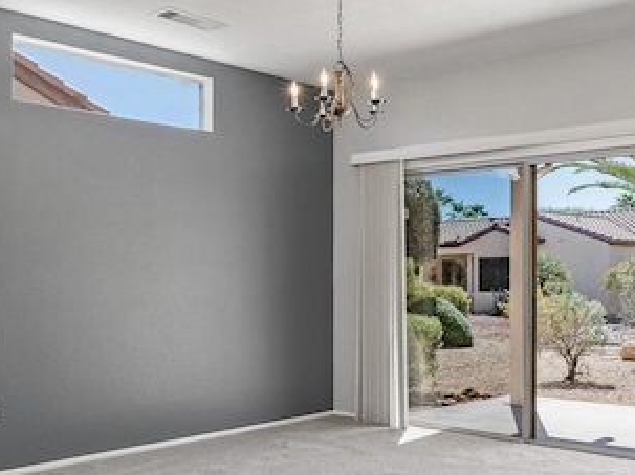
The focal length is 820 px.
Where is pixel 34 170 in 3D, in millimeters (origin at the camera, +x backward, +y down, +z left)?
(-5215, -413, 1768)

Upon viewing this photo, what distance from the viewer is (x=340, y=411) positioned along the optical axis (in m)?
7.07

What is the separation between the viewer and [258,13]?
5098 millimetres

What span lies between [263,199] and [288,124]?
711mm

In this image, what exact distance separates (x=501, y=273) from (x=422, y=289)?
751 millimetres

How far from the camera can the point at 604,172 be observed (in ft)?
18.5

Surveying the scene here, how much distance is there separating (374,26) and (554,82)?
139cm

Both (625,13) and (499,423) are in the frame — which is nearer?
(625,13)

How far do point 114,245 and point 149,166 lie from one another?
63cm

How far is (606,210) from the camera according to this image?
18.4 ft

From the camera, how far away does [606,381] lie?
5.60m

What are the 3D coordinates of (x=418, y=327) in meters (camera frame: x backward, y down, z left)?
(-6.69, 0.75, -0.83)

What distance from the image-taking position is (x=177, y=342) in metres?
5.90

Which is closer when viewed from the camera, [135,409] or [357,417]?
[135,409]

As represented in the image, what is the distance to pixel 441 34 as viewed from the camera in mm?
5516

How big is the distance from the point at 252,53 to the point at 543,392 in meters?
3.25

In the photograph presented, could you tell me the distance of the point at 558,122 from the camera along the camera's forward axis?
5729mm

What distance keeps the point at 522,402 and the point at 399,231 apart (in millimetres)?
1660

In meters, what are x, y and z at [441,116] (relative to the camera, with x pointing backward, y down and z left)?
(-6.44, -0.94, -0.97)

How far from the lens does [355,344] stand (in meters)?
6.93

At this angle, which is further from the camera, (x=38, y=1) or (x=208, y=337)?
(x=208, y=337)
